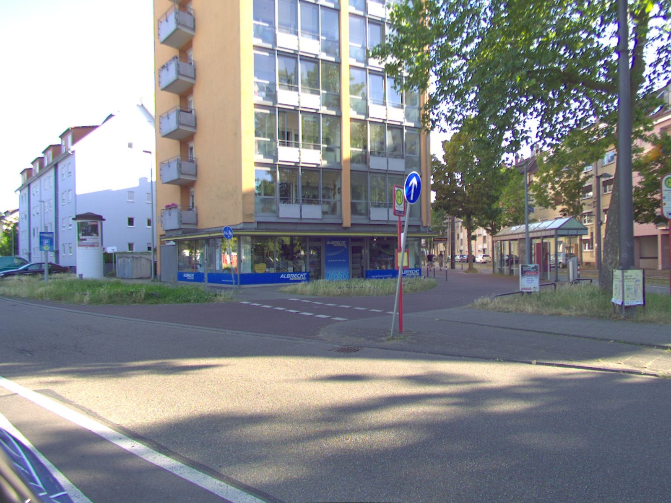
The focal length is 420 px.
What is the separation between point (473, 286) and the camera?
1982 cm

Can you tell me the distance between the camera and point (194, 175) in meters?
24.5

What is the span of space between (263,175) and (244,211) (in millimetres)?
2856

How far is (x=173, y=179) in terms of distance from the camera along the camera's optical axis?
80.0 feet

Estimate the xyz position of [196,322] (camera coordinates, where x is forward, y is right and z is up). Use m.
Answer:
(10.94, -3.55, -1.78)

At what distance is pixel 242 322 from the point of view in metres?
10.9

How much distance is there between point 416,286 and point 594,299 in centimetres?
832

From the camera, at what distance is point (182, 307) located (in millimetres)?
14412

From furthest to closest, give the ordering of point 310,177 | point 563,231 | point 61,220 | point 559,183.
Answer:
point 61,220 → point 559,183 → point 310,177 → point 563,231

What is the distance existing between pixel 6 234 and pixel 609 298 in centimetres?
8981

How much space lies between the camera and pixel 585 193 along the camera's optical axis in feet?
142

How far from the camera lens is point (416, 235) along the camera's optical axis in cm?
2360

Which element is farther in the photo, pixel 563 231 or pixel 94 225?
pixel 94 225

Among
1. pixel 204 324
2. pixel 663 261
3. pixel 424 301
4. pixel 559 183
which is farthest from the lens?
pixel 559 183

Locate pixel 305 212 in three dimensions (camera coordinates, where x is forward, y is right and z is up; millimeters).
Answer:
(21113, -1505, 1887)

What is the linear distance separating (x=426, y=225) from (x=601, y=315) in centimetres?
1409

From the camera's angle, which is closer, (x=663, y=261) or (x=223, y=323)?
(x=223, y=323)

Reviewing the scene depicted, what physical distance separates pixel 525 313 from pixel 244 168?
45.8ft

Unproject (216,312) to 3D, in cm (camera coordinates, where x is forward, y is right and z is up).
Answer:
(1303, -363, -181)

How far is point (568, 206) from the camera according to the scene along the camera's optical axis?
134 feet

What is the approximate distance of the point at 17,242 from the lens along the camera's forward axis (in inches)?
2892

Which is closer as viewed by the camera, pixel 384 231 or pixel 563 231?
pixel 563 231

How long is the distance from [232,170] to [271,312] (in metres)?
11.1
